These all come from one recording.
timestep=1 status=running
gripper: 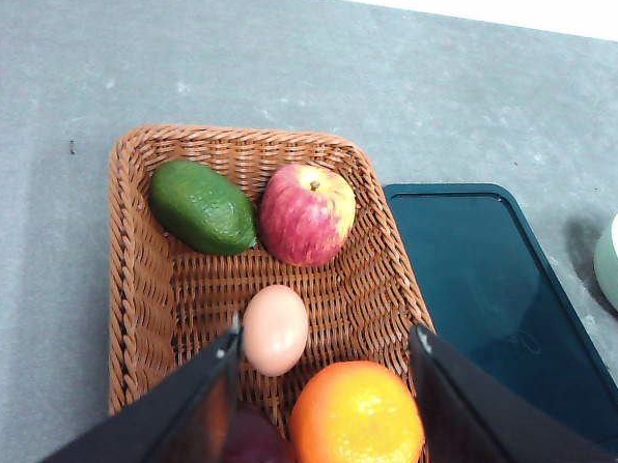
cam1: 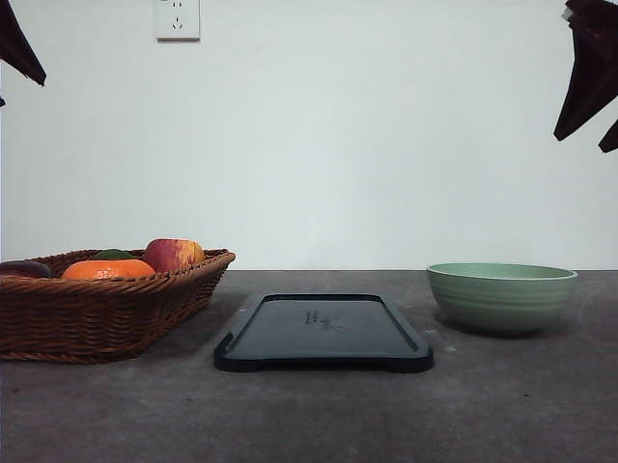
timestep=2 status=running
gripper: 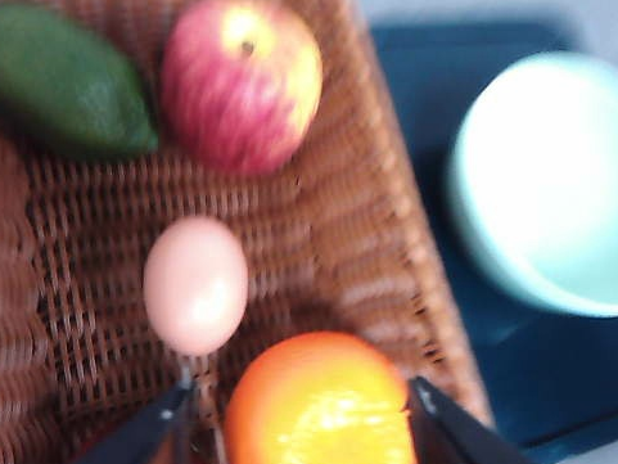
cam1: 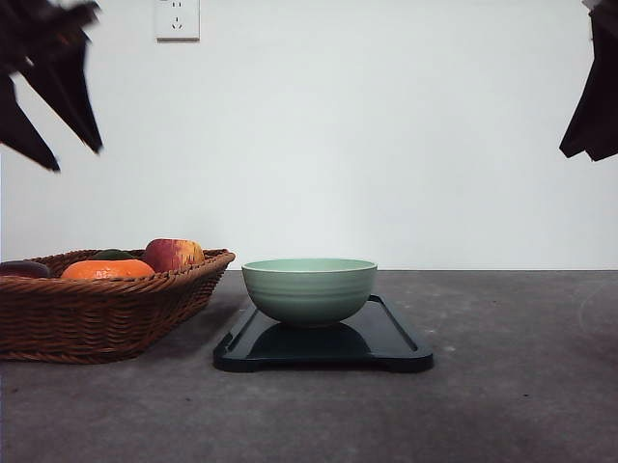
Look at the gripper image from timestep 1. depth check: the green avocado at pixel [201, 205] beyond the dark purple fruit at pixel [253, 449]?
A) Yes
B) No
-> A
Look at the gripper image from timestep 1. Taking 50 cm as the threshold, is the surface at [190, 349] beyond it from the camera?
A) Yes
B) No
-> B
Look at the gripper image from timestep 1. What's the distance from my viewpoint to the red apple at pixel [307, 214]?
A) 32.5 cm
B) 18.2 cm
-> A
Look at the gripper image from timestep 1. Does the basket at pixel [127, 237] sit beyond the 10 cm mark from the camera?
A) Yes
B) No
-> A
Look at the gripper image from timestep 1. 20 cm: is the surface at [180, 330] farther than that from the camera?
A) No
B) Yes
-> B
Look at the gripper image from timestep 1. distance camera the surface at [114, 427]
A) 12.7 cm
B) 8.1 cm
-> B
